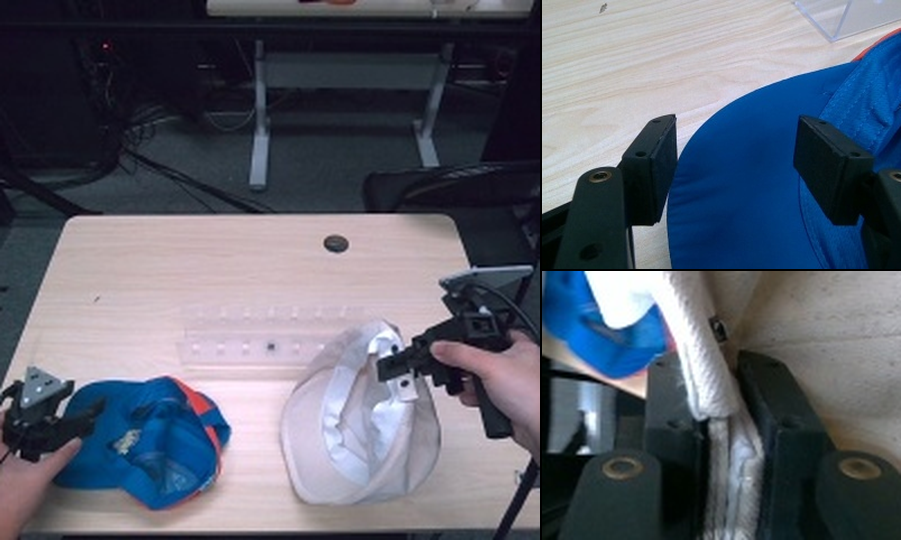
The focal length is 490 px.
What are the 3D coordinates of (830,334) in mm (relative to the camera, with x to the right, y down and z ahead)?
(28, -18, 129)

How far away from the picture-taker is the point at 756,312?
12.5 centimetres

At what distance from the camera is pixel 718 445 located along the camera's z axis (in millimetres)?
81

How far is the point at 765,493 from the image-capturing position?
82 mm

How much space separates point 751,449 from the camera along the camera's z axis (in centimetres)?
8.1

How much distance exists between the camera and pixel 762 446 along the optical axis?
8.2 cm

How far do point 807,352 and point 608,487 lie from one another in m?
0.08

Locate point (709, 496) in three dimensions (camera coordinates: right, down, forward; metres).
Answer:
(-0.002, 0.015, 0.083)

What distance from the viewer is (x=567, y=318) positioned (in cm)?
44.6

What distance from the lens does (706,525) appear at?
0.08 meters

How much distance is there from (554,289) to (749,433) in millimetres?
443

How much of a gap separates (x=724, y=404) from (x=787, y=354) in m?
0.05

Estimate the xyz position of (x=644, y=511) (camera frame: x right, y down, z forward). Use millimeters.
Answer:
(-10, 13, 62)

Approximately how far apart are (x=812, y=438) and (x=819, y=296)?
0.06m

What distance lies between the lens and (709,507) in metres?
0.08

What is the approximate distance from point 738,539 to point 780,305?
0.07 m

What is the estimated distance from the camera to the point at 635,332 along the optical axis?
427mm
